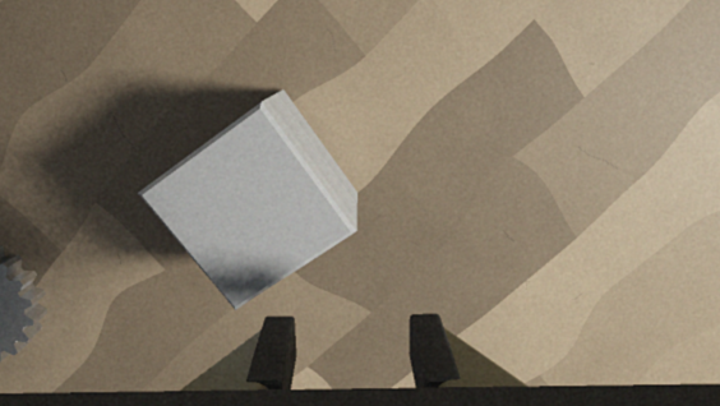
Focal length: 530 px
Please determine how far apart the spot at (623, 90) and the cube at (255, 201) are. Roughly is fine. 131 mm
Next: depth of the spot at (623, 90) minus depth of the cube at (255, 201). Roughly is fine. 36 mm
The spot at (672, 56) closer than 81 mm to the lens? (Y/N) N
the camera and the spot at (499, 211) less than 100 mm apart? (Y/N) N
Where along the depth axis is the spot at (456, 151), counting from the camera? Roughly is fine. 191 mm
How far is the spot at (530, 72) from where the picture was taken? Roughly is fine. 183 mm
